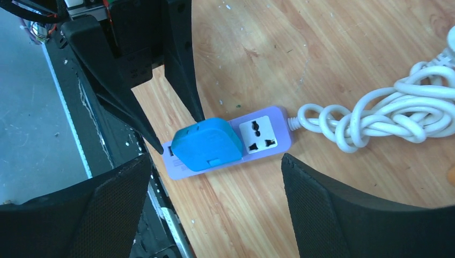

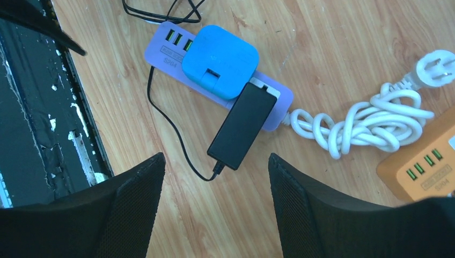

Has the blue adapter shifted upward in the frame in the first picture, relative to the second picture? no
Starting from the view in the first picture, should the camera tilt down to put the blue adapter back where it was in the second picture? yes
